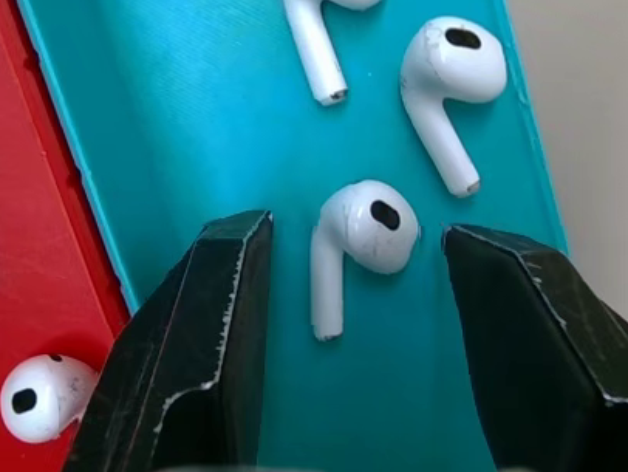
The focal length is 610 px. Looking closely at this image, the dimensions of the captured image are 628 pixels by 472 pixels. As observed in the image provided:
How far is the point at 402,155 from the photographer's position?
0.110 m

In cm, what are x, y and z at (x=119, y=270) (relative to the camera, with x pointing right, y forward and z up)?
(-2.9, 9.3, -0.5)

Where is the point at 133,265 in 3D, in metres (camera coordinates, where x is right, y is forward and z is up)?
(-0.028, 0.096, -0.005)

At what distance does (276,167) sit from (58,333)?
0.175 ft

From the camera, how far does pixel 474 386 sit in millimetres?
96

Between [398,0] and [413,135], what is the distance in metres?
0.024

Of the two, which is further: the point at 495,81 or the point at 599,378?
the point at 495,81

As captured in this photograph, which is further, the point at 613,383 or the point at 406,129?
the point at 406,129

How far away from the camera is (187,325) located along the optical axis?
0.223 ft

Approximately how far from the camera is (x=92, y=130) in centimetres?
9.3

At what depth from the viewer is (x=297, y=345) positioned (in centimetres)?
11.3

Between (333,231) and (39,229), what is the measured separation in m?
0.056

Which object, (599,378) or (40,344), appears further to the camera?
(40,344)

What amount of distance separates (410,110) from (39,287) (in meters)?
0.077

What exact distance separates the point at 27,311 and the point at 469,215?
0.085m

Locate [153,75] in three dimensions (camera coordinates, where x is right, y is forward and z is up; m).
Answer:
(-0.029, 0.109, 0.029)

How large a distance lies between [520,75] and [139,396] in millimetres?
86

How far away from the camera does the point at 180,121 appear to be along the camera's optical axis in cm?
11.0

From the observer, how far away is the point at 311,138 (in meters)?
0.109

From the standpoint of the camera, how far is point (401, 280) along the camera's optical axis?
0.110 m

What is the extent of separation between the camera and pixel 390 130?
11.0 centimetres
